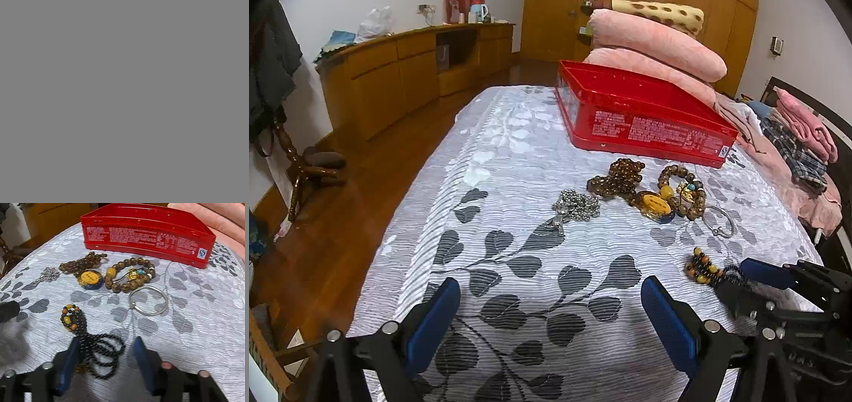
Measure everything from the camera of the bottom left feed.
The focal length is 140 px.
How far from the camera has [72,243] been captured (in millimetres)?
273

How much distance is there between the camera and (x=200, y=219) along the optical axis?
65.0 centimetres

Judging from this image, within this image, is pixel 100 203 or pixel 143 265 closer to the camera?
pixel 143 265

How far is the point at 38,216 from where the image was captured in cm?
100.2

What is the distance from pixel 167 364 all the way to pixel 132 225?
0.655ft

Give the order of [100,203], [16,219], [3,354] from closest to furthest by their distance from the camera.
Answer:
[3,354]
[16,219]
[100,203]

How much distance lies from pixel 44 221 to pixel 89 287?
4.910 feet

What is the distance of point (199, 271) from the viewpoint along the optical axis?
0.204m

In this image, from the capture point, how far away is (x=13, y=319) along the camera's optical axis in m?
0.133

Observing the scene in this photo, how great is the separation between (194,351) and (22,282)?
267mm

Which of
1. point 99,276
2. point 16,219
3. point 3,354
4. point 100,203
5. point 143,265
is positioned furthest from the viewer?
point 100,203

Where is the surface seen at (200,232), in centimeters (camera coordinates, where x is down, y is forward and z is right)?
(-11.0, 16.4, 12.5)

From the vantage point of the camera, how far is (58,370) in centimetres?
6.5

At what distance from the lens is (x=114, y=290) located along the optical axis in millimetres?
161

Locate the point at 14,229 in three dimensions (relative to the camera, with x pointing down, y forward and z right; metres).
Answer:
(-0.979, 1.112, -1.333)

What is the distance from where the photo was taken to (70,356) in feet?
0.268

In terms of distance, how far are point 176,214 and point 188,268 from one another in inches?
9.40

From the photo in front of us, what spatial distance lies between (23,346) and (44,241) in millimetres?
1553

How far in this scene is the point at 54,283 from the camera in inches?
7.06

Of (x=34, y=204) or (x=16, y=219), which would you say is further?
(x=16, y=219)

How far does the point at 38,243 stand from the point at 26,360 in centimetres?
176.2

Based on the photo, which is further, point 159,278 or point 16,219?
point 16,219

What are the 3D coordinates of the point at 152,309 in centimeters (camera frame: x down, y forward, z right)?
(0.8, 15.0, 3.4)
